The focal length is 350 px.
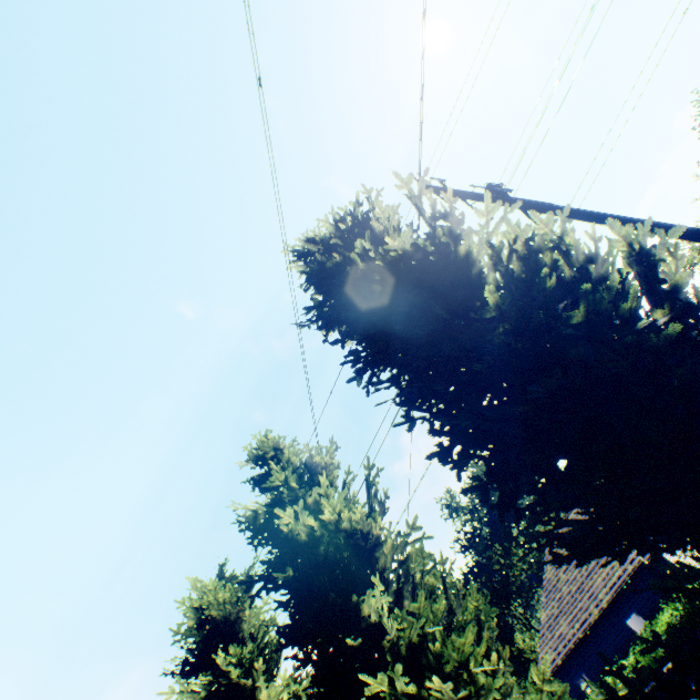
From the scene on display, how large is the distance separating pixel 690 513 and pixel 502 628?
8974 centimetres

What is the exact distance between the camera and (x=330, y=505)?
6896mm

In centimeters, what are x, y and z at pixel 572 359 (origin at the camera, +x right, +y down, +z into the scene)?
(248, 10, 393)

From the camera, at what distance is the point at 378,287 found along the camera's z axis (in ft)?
17.7

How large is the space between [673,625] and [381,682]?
20194 mm

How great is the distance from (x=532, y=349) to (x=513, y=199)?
4.64 meters

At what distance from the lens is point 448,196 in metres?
6.42

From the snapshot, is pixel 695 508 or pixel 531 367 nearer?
pixel 695 508

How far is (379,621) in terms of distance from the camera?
6.10 meters

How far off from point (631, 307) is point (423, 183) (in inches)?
162

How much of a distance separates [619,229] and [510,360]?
2.10 m

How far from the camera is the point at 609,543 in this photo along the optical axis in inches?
142

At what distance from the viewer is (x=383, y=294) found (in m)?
5.53

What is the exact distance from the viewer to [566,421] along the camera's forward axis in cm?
356

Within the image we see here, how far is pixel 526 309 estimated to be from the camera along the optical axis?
418 centimetres

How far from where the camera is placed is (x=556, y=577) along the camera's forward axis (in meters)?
24.2

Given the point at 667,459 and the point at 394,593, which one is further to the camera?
the point at 394,593

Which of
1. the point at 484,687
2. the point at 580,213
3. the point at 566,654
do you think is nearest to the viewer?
the point at 484,687

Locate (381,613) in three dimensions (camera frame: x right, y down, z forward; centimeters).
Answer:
(54, 444, 597)

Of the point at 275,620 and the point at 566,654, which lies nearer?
the point at 275,620

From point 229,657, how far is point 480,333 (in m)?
10.8

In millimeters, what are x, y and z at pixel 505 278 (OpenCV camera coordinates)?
(1957, -899, 4439)

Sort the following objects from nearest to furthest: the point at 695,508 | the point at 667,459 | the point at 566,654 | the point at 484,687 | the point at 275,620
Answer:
the point at 695,508 → the point at 667,459 → the point at 484,687 → the point at 275,620 → the point at 566,654
